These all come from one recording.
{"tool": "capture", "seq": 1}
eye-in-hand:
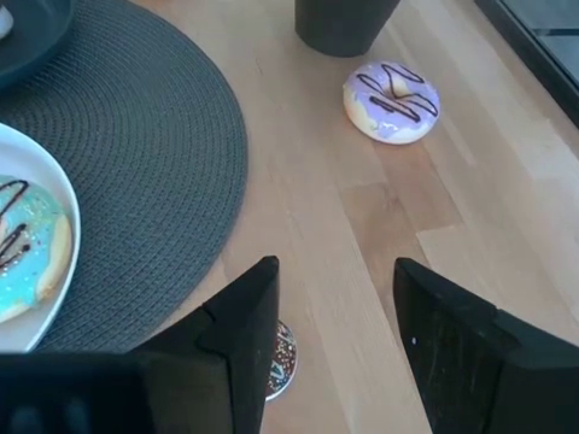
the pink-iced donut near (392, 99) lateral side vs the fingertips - Right
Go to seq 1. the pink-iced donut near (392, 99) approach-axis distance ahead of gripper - 24.0 centimeters
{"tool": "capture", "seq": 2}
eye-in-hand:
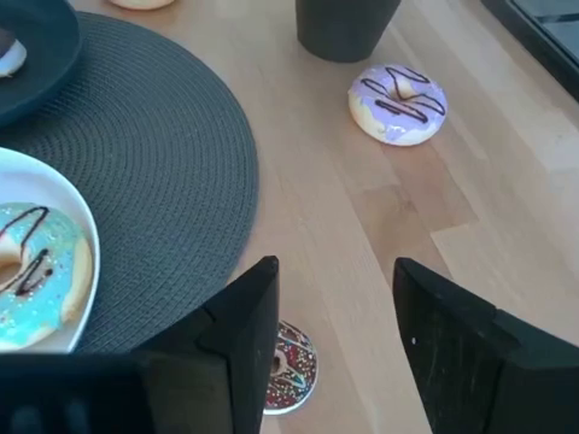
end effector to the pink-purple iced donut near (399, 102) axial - 23.4 centimeters
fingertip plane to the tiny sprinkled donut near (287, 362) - 7.3 centimeters
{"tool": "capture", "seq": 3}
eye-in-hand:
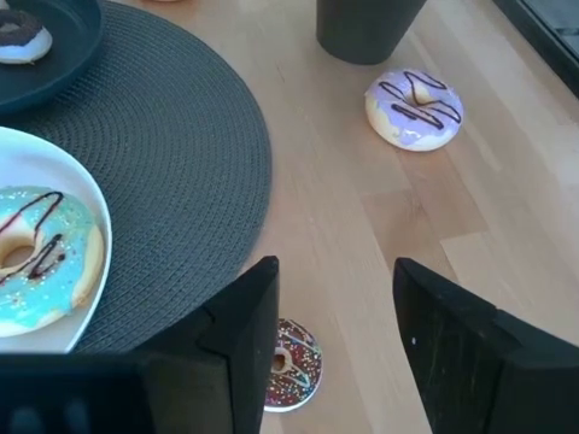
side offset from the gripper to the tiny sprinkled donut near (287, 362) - Left by 1.9 centimeters
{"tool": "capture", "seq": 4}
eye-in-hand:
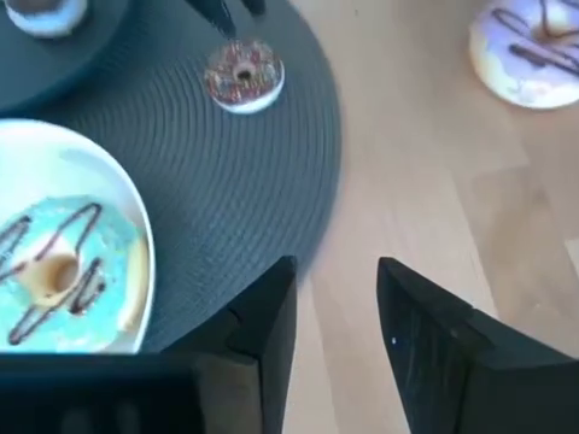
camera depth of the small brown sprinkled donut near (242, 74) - 24.5 centimeters
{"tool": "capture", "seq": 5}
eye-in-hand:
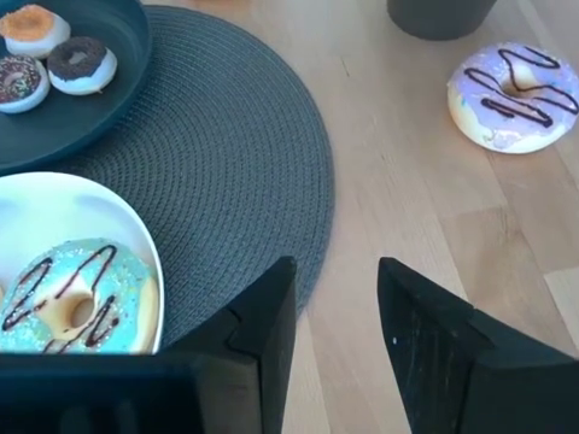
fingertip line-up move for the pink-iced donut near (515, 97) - Right by 12.9 centimeters; up by 4.0 centimeters
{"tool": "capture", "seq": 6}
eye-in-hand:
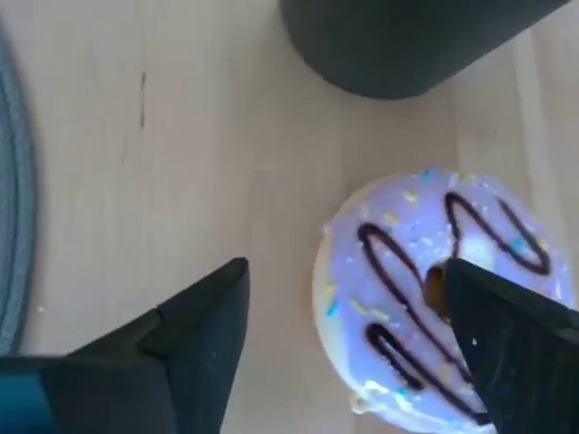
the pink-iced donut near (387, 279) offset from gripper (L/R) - Right by 1.3 centimeters
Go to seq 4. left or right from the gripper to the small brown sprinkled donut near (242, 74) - Left
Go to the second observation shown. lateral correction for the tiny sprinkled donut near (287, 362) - Left
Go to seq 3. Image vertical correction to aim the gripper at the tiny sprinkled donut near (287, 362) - Down
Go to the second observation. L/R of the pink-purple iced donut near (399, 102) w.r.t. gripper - Right
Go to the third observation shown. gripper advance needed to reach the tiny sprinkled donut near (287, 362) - 7.3 centimeters
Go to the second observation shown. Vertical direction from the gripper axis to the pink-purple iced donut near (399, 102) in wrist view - Up
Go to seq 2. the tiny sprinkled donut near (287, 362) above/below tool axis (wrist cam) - Down by 9.1 centimeters
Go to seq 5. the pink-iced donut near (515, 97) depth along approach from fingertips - 17.2 centimeters
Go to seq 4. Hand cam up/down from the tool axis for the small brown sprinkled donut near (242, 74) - Up
